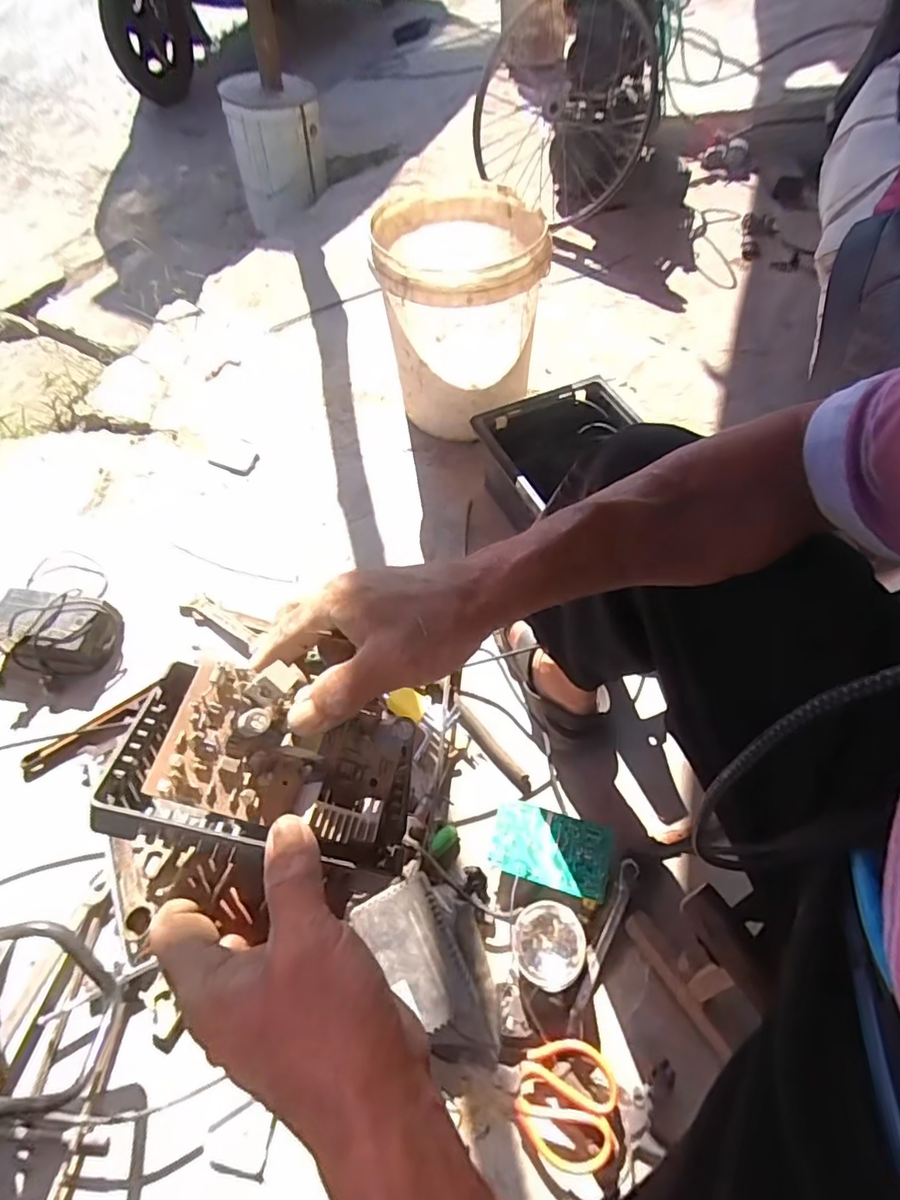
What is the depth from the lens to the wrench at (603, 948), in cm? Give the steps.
Edge pixels: (633, 859), (572, 1032)
Real span across the line of sight ~ 22.1 cm
Span in pixels = sqrt((633 - 572)**2 + (1032 - 859)**2) = 183 px
Focal length ~ 560 px
Distance = focal length * real span / span in pixels = 560 * 22.1 / 183 = 67.6 cm
